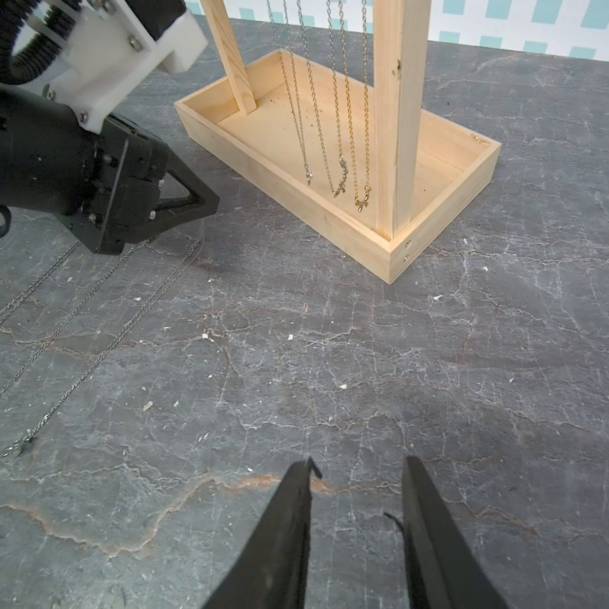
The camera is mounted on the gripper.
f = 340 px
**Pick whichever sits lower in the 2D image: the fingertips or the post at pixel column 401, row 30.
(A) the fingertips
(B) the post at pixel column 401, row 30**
(A) the fingertips

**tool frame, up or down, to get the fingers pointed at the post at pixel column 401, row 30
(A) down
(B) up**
(B) up

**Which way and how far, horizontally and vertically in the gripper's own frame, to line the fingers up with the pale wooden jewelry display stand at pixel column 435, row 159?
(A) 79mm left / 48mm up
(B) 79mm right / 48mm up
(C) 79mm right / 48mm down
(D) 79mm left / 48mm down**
(B) 79mm right / 48mm up

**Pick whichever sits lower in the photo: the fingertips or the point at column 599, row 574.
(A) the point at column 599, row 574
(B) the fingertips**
(A) the point at column 599, row 574

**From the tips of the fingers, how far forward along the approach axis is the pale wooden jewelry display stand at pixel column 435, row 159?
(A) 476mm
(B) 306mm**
(B) 306mm

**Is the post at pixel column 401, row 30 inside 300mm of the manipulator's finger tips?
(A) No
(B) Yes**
(B) Yes

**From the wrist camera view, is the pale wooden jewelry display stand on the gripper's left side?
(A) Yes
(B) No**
(B) No

